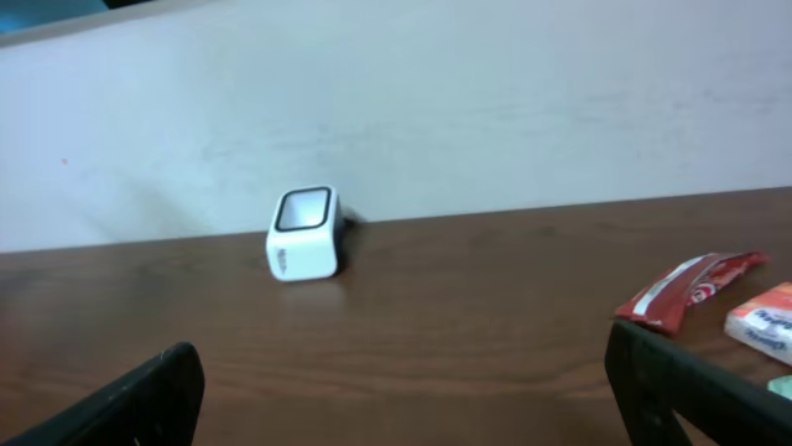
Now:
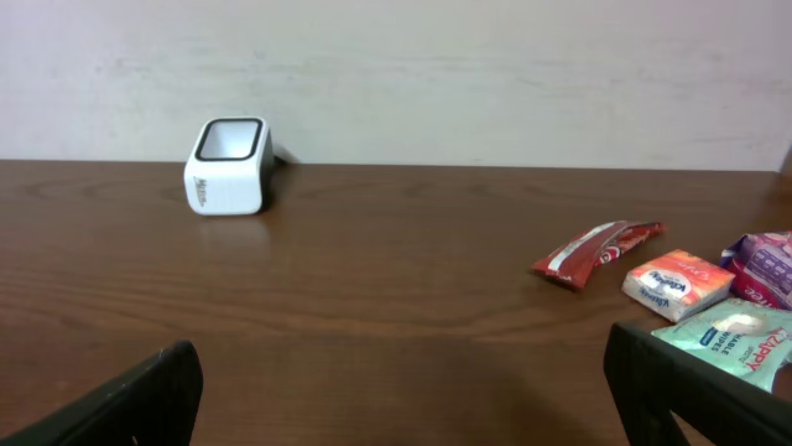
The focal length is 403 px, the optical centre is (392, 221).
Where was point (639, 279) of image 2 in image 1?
[743, 320]
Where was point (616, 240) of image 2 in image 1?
[709, 277]
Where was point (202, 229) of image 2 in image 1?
[285, 296]
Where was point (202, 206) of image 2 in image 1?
[283, 273]
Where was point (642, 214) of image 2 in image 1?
[736, 243]
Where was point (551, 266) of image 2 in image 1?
[636, 311]
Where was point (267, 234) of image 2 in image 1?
[344, 296]
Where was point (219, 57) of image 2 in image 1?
[289, 135]
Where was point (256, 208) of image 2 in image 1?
[332, 271]
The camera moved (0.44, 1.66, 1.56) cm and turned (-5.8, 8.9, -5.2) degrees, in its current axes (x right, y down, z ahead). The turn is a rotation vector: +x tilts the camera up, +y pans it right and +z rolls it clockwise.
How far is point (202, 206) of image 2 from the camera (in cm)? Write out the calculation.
Same point in image 1: (283, 273)
Lens distortion: small
Corrected for the turn = (283, 273) rotated by (5.8, -8.9, 5.2) degrees = (211, 220)
Parallax in y = 220 - 206 = 14 px
Pixels from centre = 220 - 221 = -1 px
Depth = (focal length * move down - pixels from centre * move ahead) / parallax = (403 * 1.66 - (-1) * 1.56) / 14 = (668.98 - (-1.56)) / 14 = 670.54 / 14 = 47.9 cm
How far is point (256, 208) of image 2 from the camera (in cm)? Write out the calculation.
Same point in image 1: (332, 271)
Lens distortion: small
Corrected for the turn = (332, 271) rotated by (5.8, -8.9, 5.2) degrees = (264, 222)
Parallax in y = 222 - 208 = 14 px
Pixels from centre = 222 - 221 = 1 px
Depth = (focal length * move down - pixels from centre * move ahead) / parallax = (403 * 1.66 - 1 * 1.56) / 14 = (668.98 - 1.56) / 14 = 667.42 / 14 = 47.7 cm
